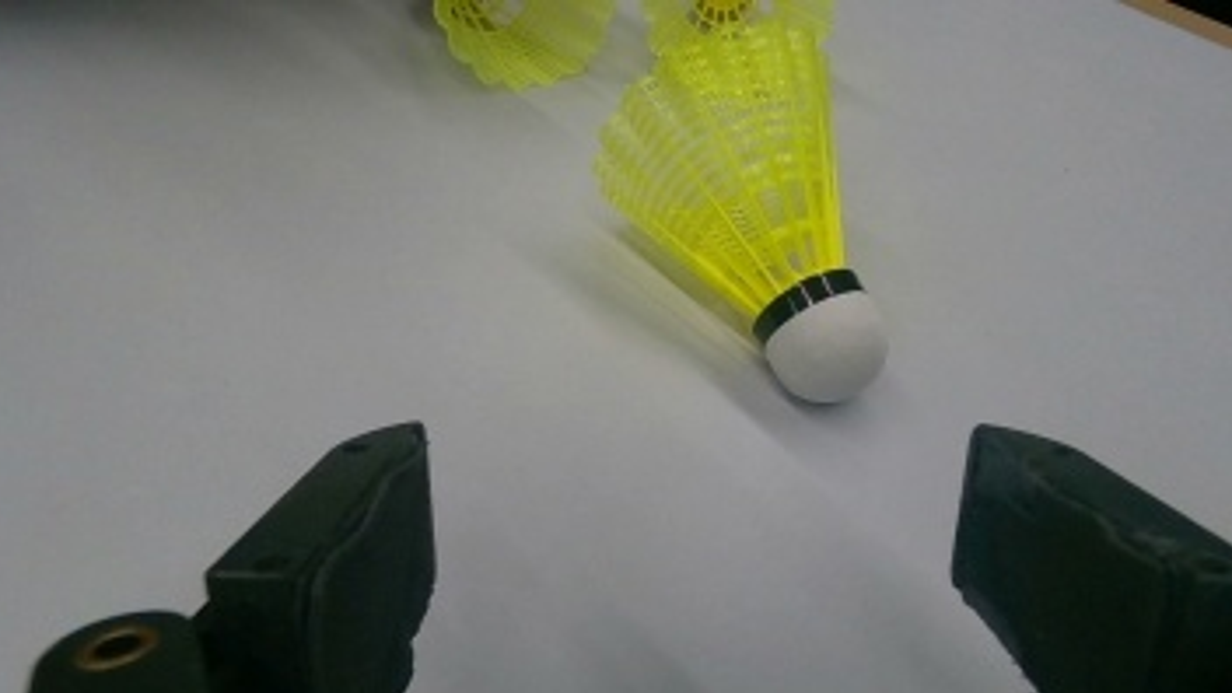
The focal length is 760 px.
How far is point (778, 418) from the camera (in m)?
0.177
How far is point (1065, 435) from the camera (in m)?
0.183
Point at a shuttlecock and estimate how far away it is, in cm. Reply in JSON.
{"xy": [530, 43], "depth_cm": 26.0}
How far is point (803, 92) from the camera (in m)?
0.174
